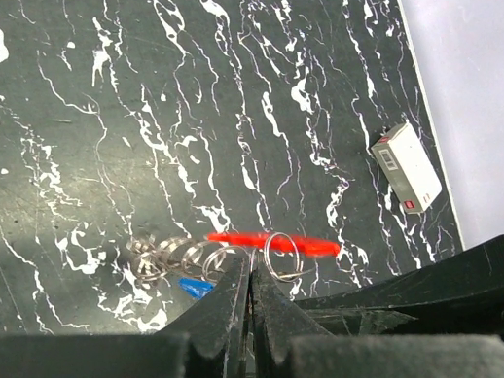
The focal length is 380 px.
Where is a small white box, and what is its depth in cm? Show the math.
Position in the image: (399, 152)
Endpoints: (388, 132), (429, 206)
Span in pixels = sqrt((429 - 388)^2 + (206 - 132)^2) = 85 px
True span: about 11.9 cm
Distance from the camera = focal length * true span / span in pixels = 380 * 11.9 / 85 = 53.2 cm
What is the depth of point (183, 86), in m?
0.389
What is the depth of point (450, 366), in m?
0.032
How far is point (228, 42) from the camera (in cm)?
41.8
